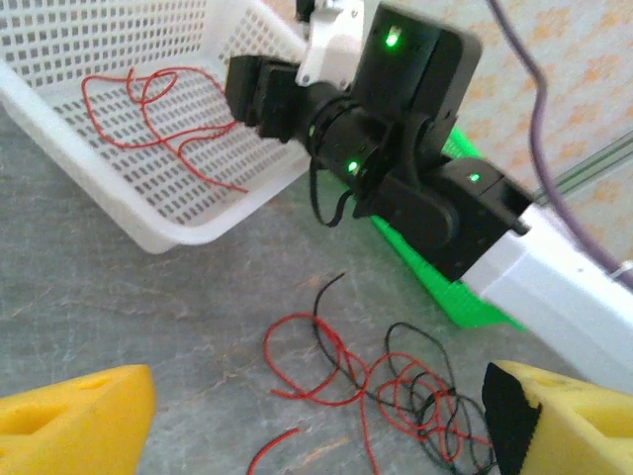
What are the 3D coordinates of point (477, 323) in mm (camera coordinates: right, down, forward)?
(222, 113, 519)

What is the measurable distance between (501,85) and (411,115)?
20.34 inches

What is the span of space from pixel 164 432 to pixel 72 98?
0.33 m

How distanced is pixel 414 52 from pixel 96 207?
0.983 feet

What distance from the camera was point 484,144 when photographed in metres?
0.76

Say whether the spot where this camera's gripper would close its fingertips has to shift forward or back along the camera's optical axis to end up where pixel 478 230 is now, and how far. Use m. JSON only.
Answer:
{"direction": "forward", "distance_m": 0.138}

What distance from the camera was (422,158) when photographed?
0.26 metres

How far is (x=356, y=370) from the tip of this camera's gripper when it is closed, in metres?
0.35

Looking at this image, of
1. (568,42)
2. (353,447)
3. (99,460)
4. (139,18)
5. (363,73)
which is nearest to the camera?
(99,460)

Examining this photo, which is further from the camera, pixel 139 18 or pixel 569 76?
pixel 569 76

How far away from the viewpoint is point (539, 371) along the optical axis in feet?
0.27

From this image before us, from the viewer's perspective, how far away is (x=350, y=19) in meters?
0.30

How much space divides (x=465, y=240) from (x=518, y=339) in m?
0.48

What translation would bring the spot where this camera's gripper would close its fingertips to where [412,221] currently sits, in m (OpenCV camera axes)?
(0.062, -0.046, 0.150)

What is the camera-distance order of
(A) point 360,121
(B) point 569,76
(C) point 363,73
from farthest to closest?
(B) point 569,76, (A) point 360,121, (C) point 363,73

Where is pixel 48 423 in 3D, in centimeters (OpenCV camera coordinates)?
(-4.6, 3.3, 6.8)

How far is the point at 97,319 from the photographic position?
1.016 ft

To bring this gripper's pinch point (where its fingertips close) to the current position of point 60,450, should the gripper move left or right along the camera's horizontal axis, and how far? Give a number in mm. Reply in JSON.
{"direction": "left", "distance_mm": 42}

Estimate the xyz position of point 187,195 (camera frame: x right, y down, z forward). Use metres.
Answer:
(-0.131, -0.045, 0.408)

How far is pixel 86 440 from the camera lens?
0.228 feet

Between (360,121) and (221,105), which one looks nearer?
(360,121)

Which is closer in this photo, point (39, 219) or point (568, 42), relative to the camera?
point (39, 219)

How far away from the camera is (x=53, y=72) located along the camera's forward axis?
36.7 cm

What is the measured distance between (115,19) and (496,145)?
2.225ft

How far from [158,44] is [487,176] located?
1.334 feet

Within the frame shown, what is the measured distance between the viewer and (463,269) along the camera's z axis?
0.25 m

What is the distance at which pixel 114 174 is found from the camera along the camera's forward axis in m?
0.26
